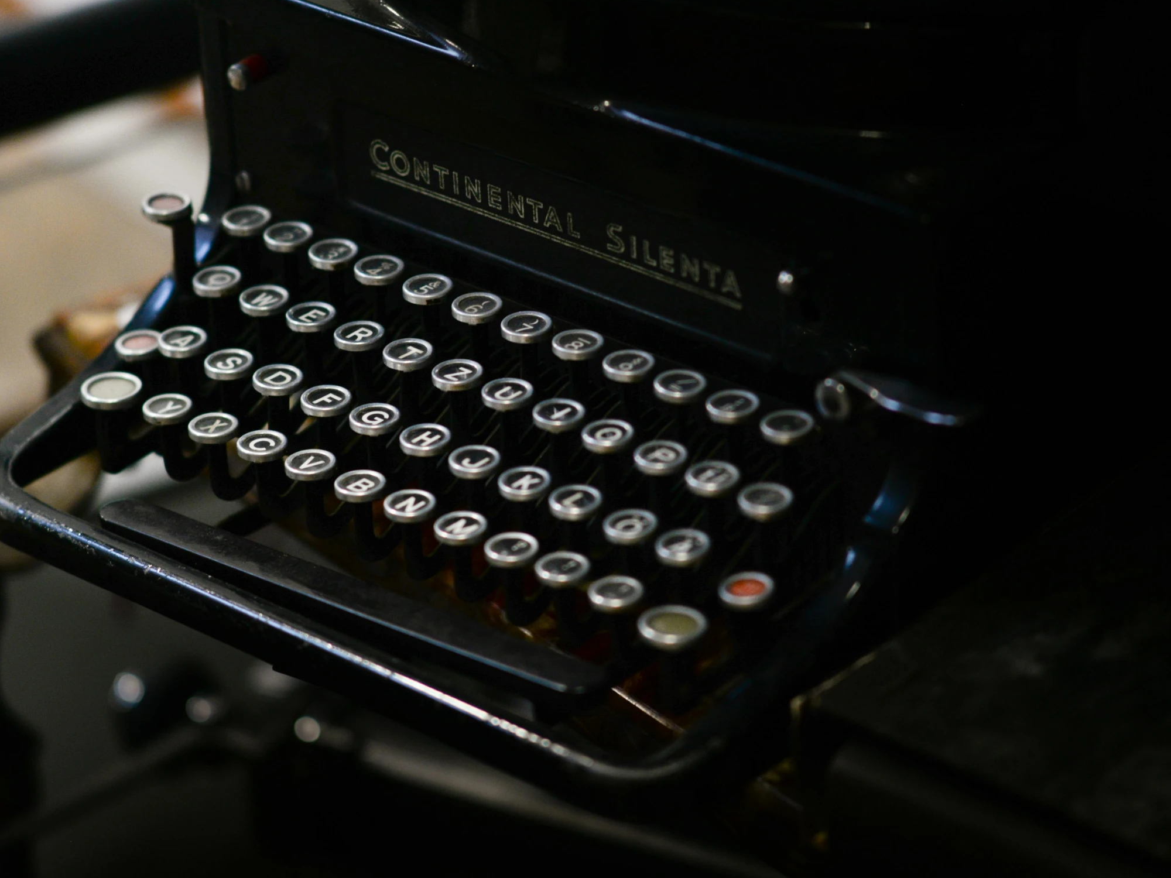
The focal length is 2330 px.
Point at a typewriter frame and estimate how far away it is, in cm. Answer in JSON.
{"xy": [416, 680], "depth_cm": 63.8}
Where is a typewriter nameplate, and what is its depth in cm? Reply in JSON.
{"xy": [565, 229], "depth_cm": 70.3}
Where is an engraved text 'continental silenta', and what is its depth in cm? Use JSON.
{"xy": [557, 223], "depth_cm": 70.5}
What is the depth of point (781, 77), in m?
0.642
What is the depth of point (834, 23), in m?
0.630
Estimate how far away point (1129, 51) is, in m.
0.640
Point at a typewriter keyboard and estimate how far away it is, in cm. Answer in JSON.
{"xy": [475, 473], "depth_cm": 68.0}
